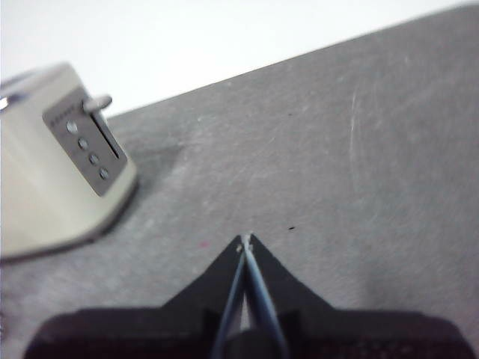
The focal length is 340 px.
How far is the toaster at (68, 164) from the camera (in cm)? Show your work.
True size ≈ 20.8 cm
Edge pixels: (68, 64), (68, 244)
Apparent size = 244 - 64 = 180 px
Depth = focal length · true size / apparent size = 340 · 20.8 / 180 = 39.3 cm
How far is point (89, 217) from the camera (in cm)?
38.2
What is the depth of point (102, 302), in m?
0.32
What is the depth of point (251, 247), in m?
0.12
